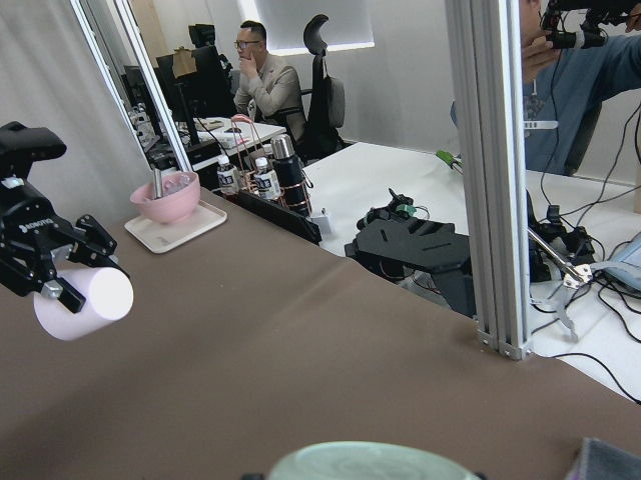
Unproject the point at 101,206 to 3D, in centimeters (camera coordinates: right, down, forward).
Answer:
(-92.9, -13.6, 195.5)

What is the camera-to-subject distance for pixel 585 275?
0.81 m

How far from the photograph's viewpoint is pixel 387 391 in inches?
24.46

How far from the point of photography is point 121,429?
677 mm

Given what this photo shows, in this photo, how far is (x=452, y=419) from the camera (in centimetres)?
56.1

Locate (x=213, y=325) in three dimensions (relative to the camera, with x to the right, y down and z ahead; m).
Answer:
(-0.198, 0.160, 0.849)

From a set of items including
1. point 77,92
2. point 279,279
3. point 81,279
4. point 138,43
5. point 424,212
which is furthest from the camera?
point 77,92

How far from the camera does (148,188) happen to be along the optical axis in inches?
53.87

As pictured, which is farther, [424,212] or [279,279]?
[424,212]

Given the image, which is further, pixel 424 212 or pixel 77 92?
pixel 77 92

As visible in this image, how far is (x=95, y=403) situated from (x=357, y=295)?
46.3 cm

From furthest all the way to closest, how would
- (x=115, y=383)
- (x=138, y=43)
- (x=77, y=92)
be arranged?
(x=77, y=92) → (x=138, y=43) → (x=115, y=383)

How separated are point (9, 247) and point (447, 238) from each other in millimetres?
687

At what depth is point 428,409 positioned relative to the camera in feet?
1.91

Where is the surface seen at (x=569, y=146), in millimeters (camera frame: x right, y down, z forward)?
(652, -243, 1219)

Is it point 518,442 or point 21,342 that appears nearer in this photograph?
point 518,442

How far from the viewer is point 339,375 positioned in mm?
668

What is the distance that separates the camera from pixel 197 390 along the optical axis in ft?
2.33

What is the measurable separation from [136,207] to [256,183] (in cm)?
33.6

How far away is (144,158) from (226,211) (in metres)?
0.91

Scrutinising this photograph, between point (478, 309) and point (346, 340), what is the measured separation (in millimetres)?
212

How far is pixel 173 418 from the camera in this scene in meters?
0.67

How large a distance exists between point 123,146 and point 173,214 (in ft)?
2.78
